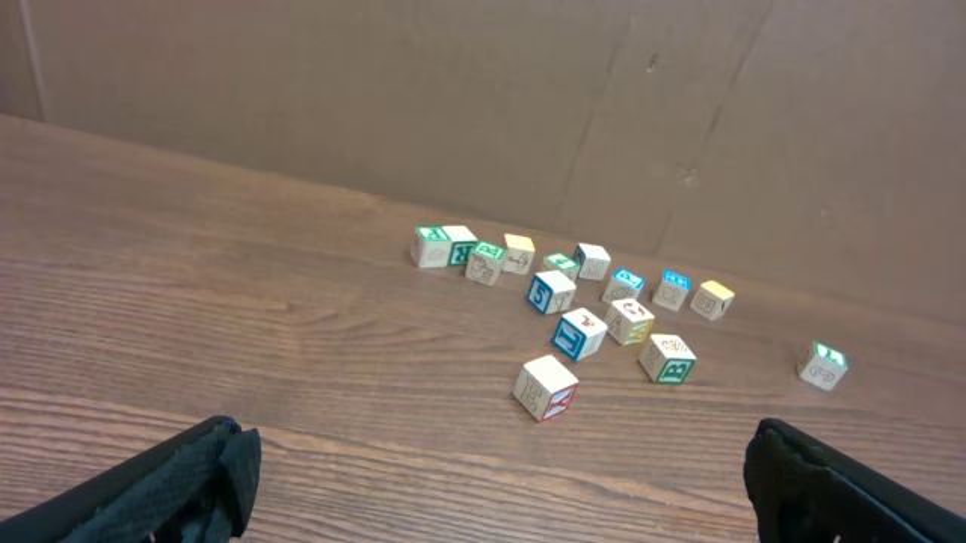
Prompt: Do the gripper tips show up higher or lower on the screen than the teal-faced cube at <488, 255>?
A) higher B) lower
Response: B)

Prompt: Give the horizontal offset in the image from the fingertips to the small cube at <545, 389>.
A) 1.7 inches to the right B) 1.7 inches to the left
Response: A)

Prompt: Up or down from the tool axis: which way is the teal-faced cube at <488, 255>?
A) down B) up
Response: A)

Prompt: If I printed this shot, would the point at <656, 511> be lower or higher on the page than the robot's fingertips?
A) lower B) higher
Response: A)

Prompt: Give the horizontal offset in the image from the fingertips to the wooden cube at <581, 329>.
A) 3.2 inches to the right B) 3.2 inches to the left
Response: A)

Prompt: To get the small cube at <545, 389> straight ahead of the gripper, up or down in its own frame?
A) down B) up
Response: A)

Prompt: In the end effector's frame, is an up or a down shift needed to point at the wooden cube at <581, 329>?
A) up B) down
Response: B)

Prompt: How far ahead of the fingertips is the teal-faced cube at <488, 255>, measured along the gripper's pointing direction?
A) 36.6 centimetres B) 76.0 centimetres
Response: A)

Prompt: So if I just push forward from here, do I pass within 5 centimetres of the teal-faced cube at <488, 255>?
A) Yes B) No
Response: B)

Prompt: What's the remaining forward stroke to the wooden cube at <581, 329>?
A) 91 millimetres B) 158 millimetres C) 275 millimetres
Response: C)

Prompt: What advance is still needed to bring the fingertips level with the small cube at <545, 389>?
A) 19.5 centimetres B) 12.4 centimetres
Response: A)

